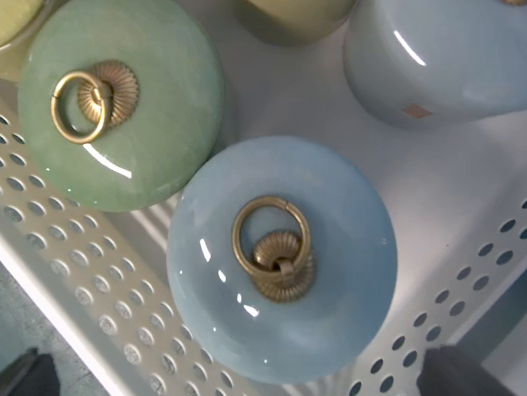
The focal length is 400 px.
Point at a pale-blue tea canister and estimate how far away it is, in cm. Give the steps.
Location: (281, 230)
Edges: (167, 260), (396, 260)
Size in the image = 396 - 167 = 229 px
Physical size ≈ 7.9 cm
Depth = focal length × physical size / size in the image = 400 × 7.9 / 229 = 13.8 cm
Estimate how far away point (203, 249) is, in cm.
13.6
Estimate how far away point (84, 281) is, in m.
0.17
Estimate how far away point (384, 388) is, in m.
0.20
